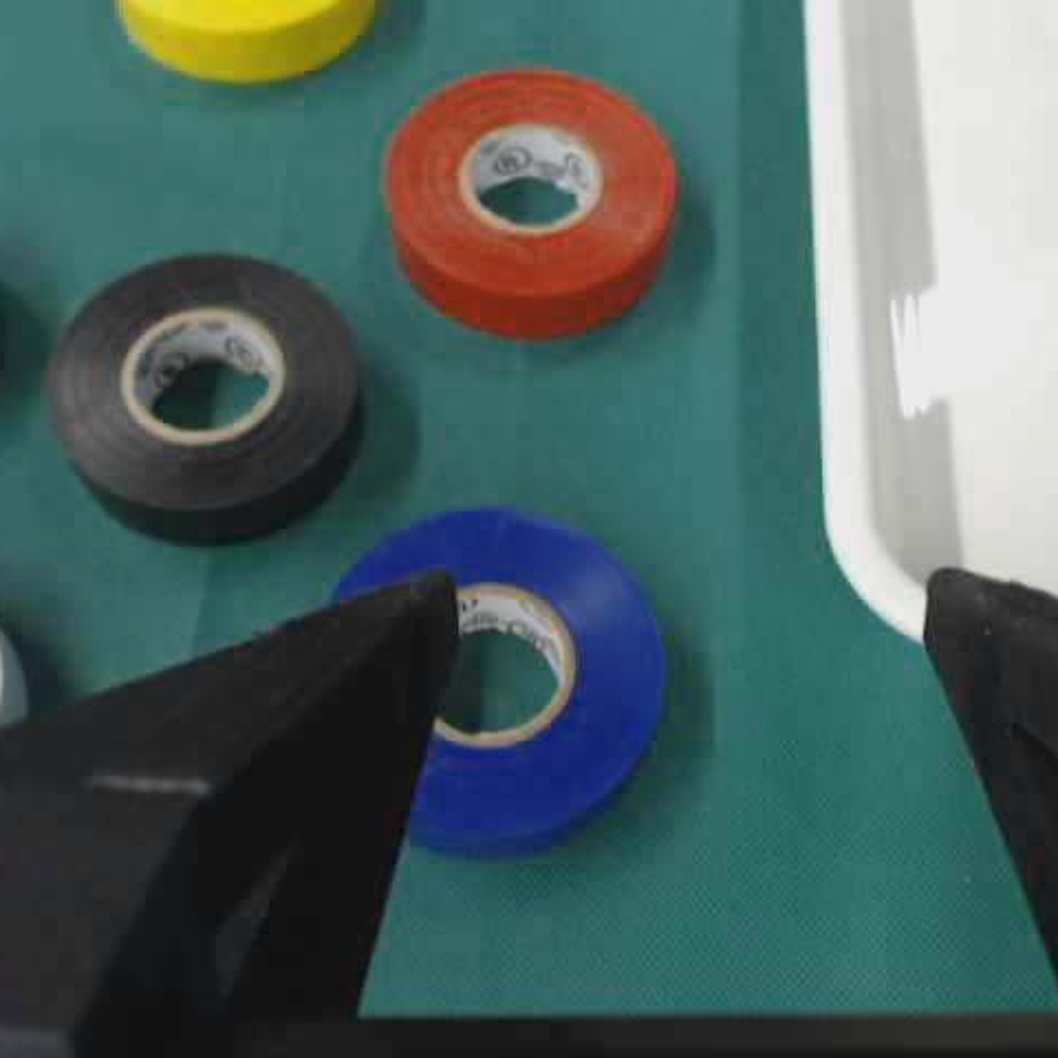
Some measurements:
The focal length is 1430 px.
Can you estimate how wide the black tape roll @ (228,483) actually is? 69 mm, roughly.
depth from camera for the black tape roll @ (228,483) Roughly 318 mm.
